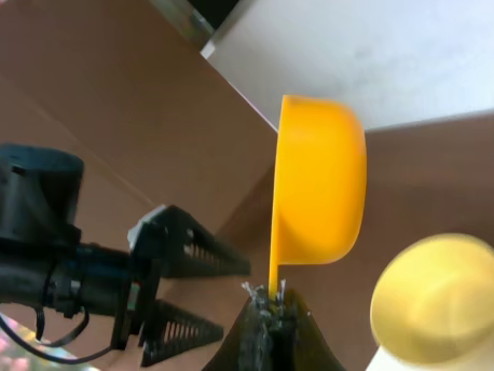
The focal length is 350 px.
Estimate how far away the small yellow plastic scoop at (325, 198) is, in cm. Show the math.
Actual span ≈ 2.8 cm
Edge pixels: (274, 196), (364, 201)
Span in the image = sqrt((364 - 274)^2 + (201 - 196)^2) = 90 px
Distance from the camera = focal length * actual span / span in the image = 350 * 2.8 / 90 = 10.9 cm
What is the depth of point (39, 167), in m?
0.25
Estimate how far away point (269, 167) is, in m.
1.09
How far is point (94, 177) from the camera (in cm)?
90.6
